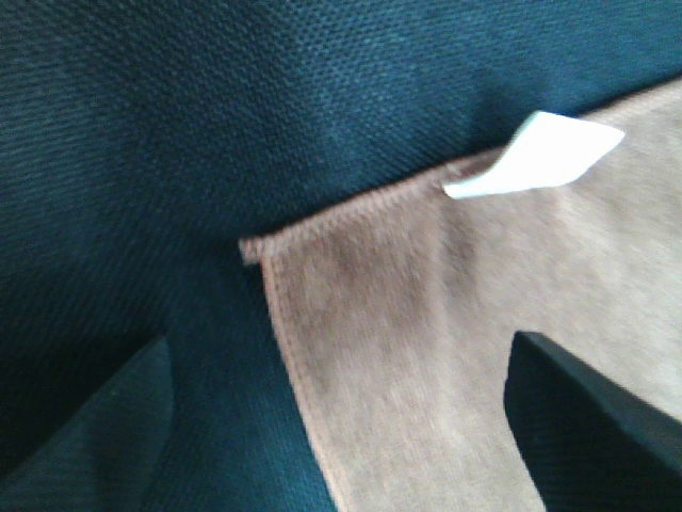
1. wrist camera: gripper needs up or down to point at the brown plush towel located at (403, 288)?
Up
2. Give the depth of the brown plush towel relative to the camera.
13.3 cm
3. Q: lateral offset of the brown plush towel from the end effector's fingertips.
Right by 1.7 cm
